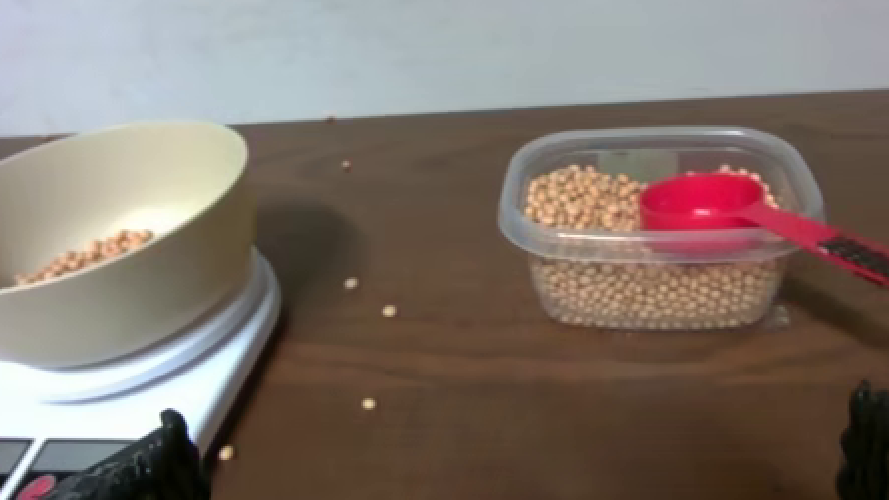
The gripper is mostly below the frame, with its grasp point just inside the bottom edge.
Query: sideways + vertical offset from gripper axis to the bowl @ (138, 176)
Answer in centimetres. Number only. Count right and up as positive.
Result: (-22.9, -5.7)
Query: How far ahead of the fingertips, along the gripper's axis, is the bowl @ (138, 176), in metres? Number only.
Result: 0.304
